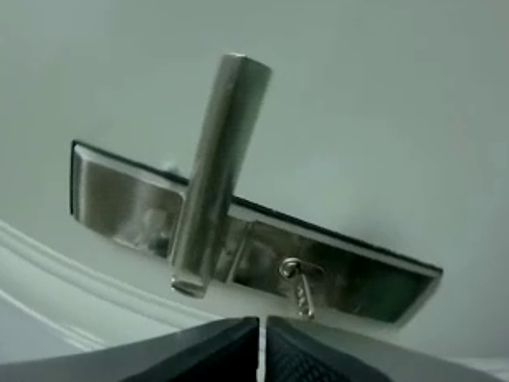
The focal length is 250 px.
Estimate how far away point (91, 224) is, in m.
0.189
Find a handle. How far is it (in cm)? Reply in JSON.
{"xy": [240, 88], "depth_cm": 8.6}
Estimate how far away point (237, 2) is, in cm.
12.8
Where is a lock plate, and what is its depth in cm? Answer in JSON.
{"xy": [121, 199], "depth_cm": 17.6}
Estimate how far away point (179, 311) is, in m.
0.229
